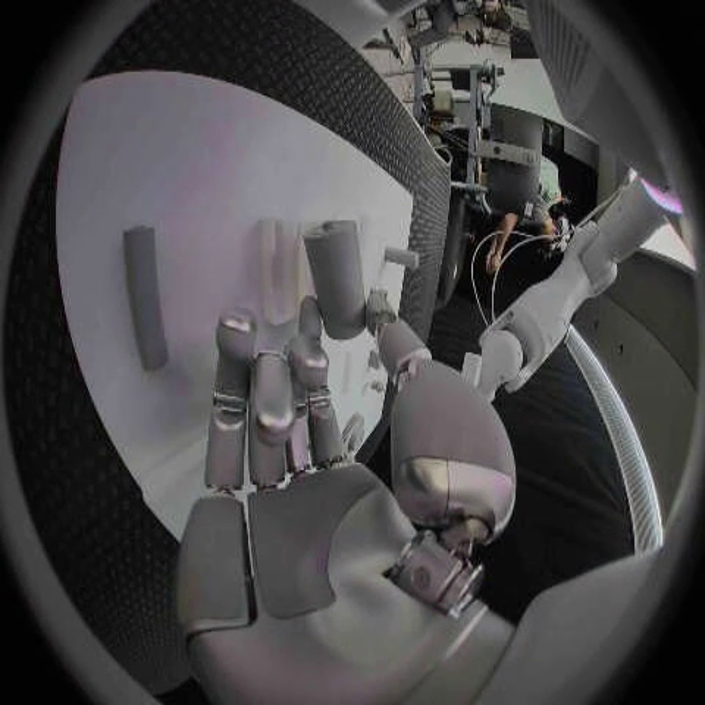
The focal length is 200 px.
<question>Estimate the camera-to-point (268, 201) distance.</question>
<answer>4 inches</answer>
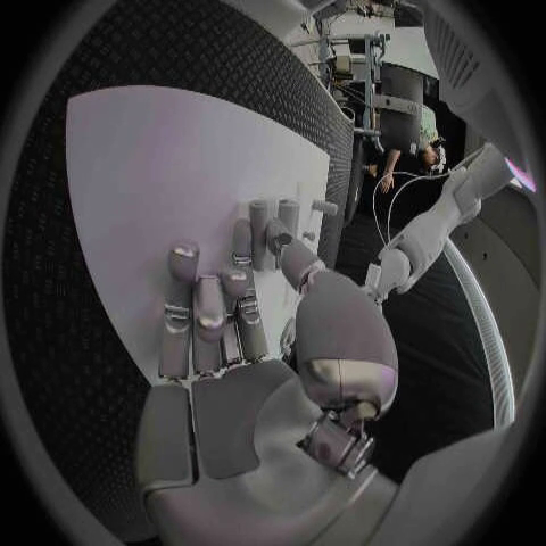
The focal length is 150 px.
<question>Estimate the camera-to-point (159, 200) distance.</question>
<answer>3 inches</answer>
